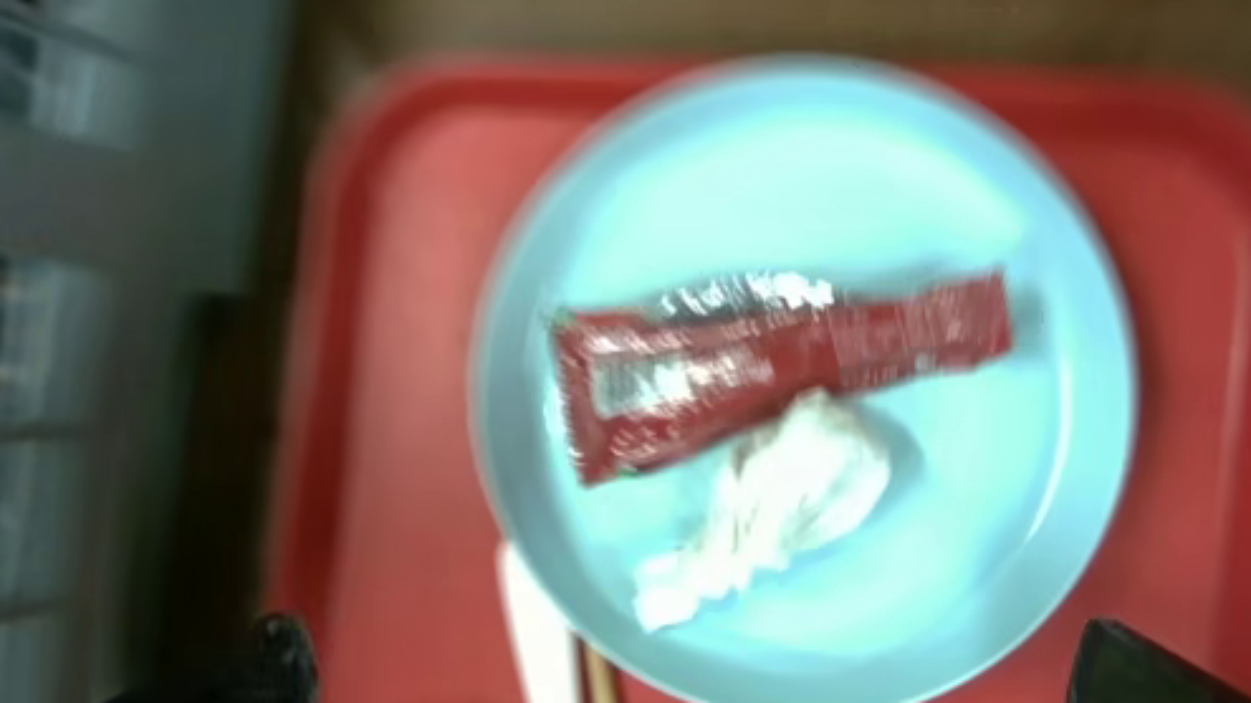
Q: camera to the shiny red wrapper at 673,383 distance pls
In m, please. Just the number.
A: 0.242
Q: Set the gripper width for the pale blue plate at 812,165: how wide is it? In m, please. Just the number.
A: 0.182
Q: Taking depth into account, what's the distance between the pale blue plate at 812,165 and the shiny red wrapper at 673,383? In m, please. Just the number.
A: 0.075
